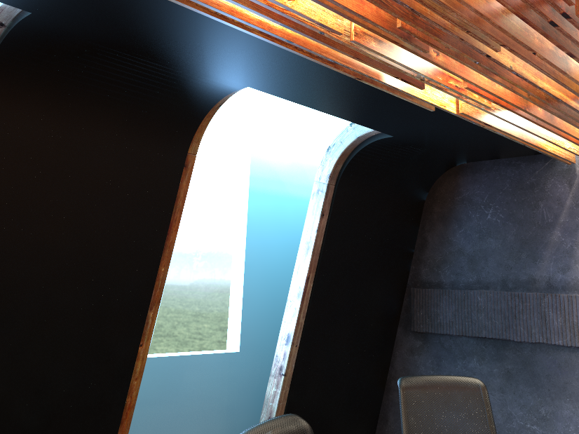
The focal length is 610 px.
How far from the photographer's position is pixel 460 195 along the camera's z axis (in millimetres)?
6662

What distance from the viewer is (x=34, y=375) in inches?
165

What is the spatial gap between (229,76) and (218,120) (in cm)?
245

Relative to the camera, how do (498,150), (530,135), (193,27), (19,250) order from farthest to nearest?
(498,150) > (530,135) > (19,250) > (193,27)

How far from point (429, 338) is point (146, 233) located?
11.7 feet

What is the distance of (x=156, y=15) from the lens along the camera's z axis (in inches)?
120

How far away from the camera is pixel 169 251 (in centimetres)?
472

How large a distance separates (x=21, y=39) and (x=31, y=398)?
231 centimetres

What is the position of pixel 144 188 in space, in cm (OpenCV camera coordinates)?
(-103, -20, 441)

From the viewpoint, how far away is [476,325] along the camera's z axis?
641cm

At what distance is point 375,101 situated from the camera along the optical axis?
4.40 meters

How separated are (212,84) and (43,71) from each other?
1088 mm

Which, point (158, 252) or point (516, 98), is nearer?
point (516, 98)

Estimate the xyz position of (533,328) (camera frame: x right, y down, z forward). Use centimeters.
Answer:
(229, 103, 602)

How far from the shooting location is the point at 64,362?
431 centimetres

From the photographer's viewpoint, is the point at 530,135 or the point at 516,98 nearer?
the point at 516,98

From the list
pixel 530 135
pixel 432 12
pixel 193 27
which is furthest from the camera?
pixel 530 135

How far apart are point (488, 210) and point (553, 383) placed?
5.49 ft

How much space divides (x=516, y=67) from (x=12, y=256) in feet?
10.5

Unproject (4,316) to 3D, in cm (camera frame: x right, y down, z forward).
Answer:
(-175, 60, 395)

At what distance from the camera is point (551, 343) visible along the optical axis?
5.90 metres

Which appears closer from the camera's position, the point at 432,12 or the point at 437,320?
the point at 432,12

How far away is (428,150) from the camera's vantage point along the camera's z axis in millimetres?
6023
